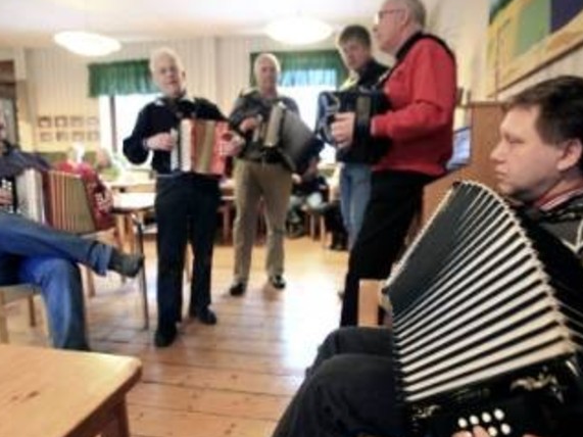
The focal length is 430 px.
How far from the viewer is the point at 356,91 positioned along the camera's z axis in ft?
5.13

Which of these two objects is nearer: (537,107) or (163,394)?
(537,107)

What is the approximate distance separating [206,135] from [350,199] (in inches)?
30.9

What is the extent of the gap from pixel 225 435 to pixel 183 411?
22 centimetres

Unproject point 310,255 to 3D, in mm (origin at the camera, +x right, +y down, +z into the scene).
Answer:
(187, 347, 3995)

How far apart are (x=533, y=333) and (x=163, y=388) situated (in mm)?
1548

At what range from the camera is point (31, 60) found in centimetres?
594

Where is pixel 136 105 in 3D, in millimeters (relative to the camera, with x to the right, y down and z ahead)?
(-2049, -1494, 5964)

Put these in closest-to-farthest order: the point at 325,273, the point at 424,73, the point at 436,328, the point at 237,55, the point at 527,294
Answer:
the point at 527,294, the point at 436,328, the point at 424,73, the point at 325,273, the point at 237,55

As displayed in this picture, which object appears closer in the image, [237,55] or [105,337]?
[105,337]

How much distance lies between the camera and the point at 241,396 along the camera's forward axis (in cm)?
165

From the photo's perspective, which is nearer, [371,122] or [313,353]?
[371,122]

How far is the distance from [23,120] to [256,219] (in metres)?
4.77

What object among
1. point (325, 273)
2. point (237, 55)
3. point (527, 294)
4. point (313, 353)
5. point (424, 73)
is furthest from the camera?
point (237, 55)

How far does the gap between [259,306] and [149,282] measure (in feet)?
3.20

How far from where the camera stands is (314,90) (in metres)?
5.38

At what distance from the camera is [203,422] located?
1501mm

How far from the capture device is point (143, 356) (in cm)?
201

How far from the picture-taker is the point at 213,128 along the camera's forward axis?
6.84 ft

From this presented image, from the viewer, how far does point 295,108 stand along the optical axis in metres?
2.57

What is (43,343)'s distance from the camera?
86.2 inches

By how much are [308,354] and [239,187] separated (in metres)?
1.20

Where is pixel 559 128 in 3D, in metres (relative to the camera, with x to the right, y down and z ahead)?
(0.50, -0.17, 0.79)
